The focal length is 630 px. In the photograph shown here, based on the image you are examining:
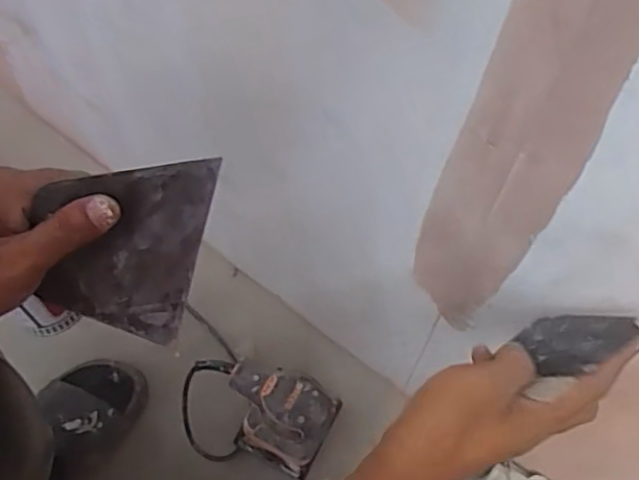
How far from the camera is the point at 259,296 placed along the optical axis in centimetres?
92.8

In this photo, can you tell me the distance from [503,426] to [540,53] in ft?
0.674

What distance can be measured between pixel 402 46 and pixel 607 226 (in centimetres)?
17.0

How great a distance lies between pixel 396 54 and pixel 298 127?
0.164 meters

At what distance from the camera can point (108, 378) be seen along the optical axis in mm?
833

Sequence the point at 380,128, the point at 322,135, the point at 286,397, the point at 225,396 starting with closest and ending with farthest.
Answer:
the point at 380,128
the point at 322,135
the point at 286,397
the point at 225,396

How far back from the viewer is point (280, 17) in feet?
1.481

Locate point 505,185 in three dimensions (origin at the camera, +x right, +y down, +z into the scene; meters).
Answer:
(0.124, -0.037, 0.420)

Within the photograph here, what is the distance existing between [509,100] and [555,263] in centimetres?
13.9

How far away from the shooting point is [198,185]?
1.220ft

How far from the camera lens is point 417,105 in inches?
16.69

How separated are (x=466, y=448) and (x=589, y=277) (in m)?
0.159

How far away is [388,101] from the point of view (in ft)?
1.454

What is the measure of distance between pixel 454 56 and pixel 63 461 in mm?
645

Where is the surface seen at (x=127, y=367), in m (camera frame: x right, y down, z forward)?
(-0.258, 0.172, 0.846)

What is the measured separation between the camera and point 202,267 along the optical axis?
0.912m

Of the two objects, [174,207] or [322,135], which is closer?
[174,207]

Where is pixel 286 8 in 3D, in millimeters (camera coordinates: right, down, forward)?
(-23, -162, 440)

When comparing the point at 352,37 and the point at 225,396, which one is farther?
the point at 225,396

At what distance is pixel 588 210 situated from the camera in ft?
1.288

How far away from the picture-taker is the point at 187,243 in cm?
39.6

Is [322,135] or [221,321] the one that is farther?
[221,321]

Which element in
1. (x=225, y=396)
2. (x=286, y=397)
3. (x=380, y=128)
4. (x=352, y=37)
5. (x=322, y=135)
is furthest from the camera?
(x=225, y=396)
